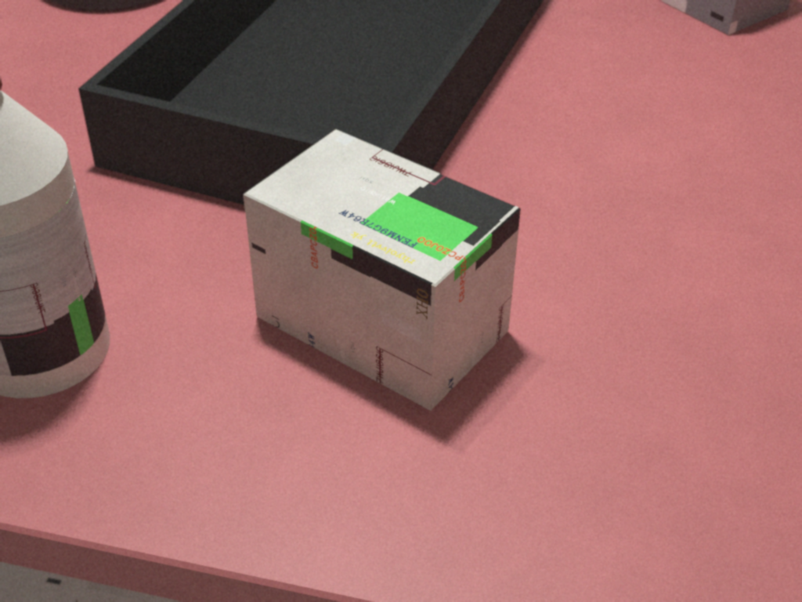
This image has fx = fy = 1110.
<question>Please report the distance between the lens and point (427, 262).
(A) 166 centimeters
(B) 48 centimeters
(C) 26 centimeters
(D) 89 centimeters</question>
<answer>(B) 48 centimeters</answer>
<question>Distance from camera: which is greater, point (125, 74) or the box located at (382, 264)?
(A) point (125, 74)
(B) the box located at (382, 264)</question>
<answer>(A) point (125, 74)</answer>
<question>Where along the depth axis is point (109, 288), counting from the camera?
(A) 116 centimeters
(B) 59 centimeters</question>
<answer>(B) 59 centimeters</answer>
